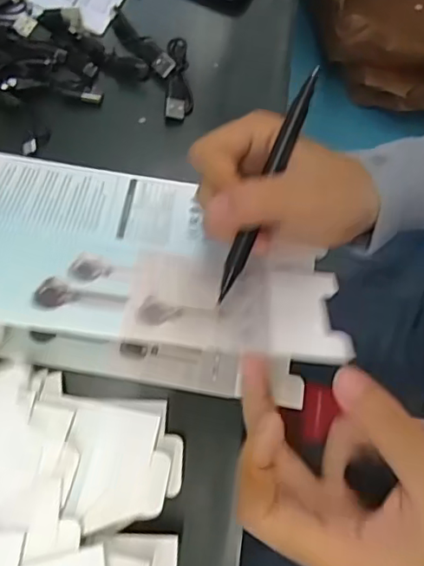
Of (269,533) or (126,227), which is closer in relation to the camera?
(269,533)

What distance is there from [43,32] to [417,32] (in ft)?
3.273

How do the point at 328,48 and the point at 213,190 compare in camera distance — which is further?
the point at 328,48

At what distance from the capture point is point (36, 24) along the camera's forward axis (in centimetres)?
34.6

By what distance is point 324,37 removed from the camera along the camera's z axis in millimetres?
1053

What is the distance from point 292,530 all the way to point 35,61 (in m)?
0.302

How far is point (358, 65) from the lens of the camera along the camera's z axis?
1091 mm

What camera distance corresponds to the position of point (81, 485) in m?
0.263

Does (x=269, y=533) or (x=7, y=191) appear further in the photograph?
(x=7, y=191)

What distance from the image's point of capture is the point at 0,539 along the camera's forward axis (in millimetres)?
246

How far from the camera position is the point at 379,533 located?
0.761ft

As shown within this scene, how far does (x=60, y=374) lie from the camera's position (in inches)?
11.76

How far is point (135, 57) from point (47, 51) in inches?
2.31

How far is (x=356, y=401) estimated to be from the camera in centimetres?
23.7

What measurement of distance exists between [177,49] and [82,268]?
0.568 ft

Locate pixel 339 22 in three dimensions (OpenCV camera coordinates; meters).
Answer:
(0.261, -0.533, 1.034)

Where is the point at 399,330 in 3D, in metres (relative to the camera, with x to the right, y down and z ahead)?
(0.154, 0.035, 0.466)

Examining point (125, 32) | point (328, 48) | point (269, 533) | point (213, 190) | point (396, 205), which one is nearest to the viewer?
point (269, 533)

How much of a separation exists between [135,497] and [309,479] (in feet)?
0.253

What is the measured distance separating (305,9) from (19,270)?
3.133 ft

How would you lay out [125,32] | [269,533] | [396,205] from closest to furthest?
[269,533], [396,205], [125,32]

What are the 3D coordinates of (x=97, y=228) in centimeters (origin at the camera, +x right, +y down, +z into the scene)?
(-6.3, -3.2, 30.1)

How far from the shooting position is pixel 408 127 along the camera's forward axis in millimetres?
1164
